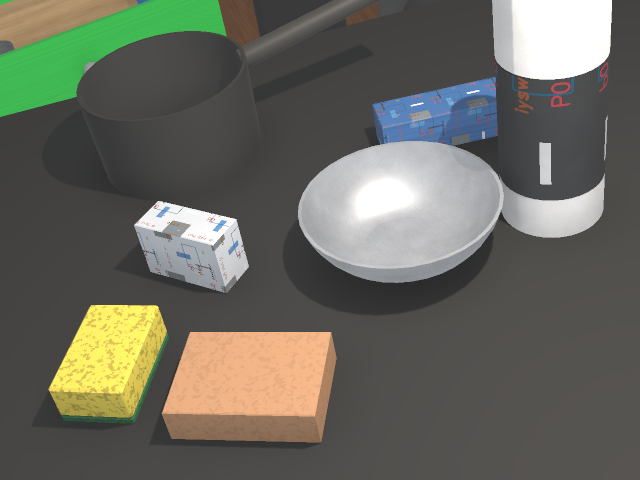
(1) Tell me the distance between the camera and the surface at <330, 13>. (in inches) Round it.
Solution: 38
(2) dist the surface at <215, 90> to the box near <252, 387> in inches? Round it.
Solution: 17
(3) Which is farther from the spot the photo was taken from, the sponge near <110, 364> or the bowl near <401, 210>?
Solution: bowl
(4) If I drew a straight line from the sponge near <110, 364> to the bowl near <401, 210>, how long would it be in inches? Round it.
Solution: 12
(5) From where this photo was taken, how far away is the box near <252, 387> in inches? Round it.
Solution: 27
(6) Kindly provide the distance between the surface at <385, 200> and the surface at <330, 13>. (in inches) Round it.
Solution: 9
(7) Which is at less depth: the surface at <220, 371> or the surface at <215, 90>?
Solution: surface at <220, 371>
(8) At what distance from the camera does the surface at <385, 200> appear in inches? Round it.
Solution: 34
